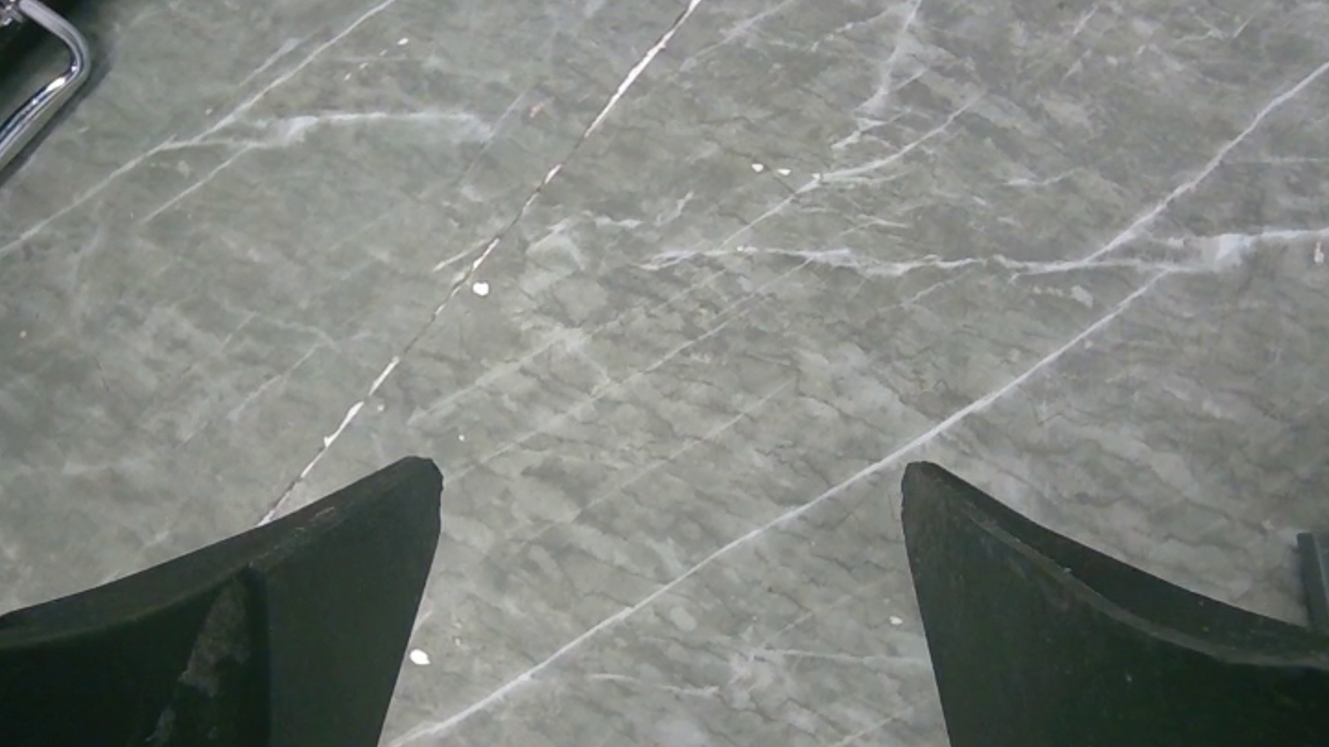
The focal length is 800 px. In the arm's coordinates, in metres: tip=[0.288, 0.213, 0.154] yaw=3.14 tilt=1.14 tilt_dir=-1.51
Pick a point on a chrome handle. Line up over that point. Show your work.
Chrome handle: pixel (11, 4)
Spot straight below the gripper: (736, 539)
Offset right in the image ~ -0.313 m
Offset up in the image ~ 0.233 m
Image right, in the arm's axes = (cos(yaw), sin(yaw)) = (cos(3.14), sin(3.14)) = (-1.000, 0.002)
Image up, in the arm's axes = (-sin(yaw), cos(yaw)) = (-0.002, -1.000)
Move = offset right * image right + offset up * image up = -0.313 * (-1.000, 0.002) + 0.233 * (-0.002, -1.000) = (0.313, -0.234) m
Target = tip + move = (0.288, 0.213) + (0.313, -0.234) = (0.601, -0.021) m
Distance to move = sqrt(0.313**2 + (-0.234)**2) = 0.391 m
Lined up before moving (within 0.02 m)? 0.391 >= 0.02, so no
